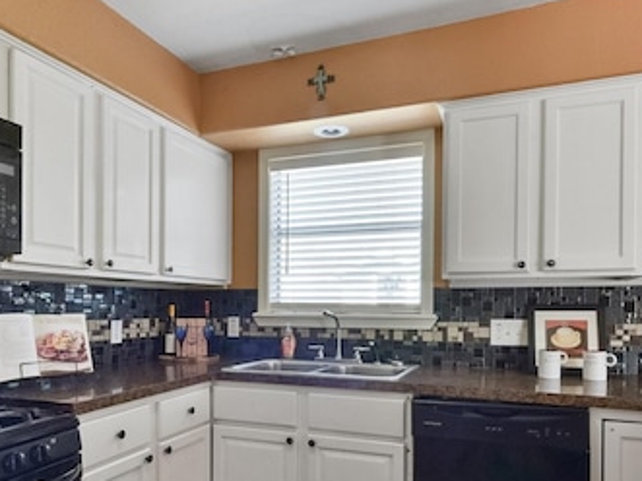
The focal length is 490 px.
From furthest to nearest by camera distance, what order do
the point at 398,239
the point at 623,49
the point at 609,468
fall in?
the point at 398,239, the point at 623,49, the point at 609,468

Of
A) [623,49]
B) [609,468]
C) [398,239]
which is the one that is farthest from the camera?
[398,239]

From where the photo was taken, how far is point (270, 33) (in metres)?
2.46

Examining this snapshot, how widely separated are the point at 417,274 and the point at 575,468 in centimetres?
119

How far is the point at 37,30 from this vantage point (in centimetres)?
189

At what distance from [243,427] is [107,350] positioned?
86 cm

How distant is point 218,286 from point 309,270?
55cm

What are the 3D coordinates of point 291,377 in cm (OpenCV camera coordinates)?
(-13, 61, 208)

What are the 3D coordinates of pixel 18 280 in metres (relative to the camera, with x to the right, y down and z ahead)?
(-1.25, 0.18, 2.05)

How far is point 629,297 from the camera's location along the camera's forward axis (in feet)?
7.15

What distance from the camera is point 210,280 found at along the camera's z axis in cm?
276

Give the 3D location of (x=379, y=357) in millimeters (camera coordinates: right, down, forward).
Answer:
(311, 638, 2545)

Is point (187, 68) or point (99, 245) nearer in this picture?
point (99, 245)

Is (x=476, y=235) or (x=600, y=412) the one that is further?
(x=476, y=235)

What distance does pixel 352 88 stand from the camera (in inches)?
96.7

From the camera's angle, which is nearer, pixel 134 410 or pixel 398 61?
pixel 134 410

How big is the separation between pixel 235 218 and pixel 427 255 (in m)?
1.18

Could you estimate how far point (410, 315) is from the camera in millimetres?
2507

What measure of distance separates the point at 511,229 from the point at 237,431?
58.9 inches

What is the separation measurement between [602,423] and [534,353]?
603 millimetres

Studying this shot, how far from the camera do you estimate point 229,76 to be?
2.73m

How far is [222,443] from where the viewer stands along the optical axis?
6.96 feet

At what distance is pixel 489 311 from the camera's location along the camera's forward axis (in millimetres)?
2374
